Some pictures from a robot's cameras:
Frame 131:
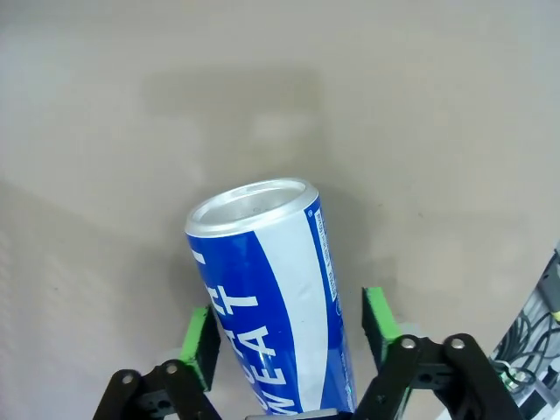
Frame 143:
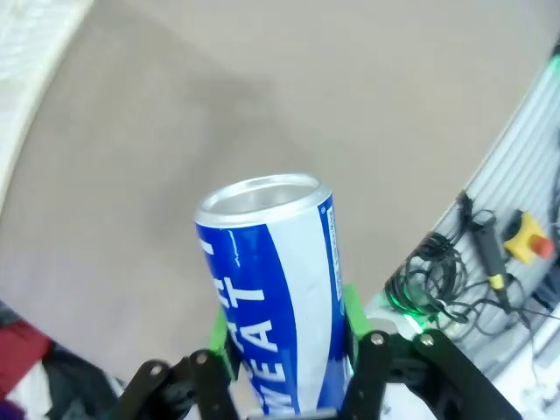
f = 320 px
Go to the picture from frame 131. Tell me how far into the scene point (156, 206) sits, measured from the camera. About 13.3 cm.
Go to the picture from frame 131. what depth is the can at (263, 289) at About 9.8 cm.
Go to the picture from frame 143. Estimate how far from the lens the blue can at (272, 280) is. About 9.8 cm.
